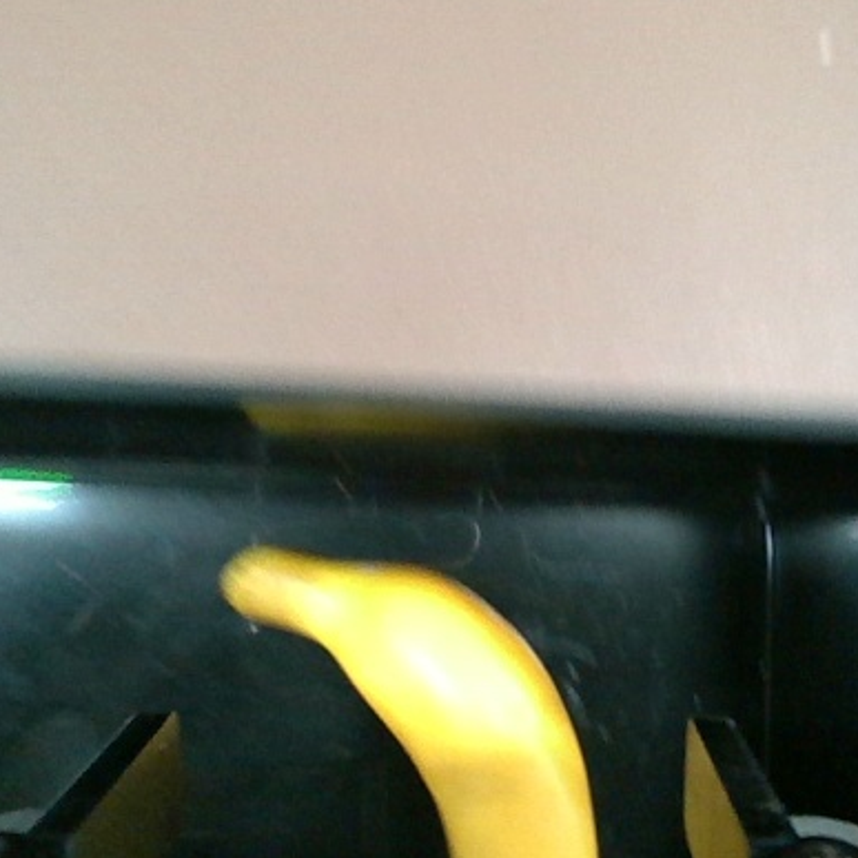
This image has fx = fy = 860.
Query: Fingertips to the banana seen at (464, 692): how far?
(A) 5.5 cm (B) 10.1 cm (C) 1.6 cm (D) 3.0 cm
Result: C
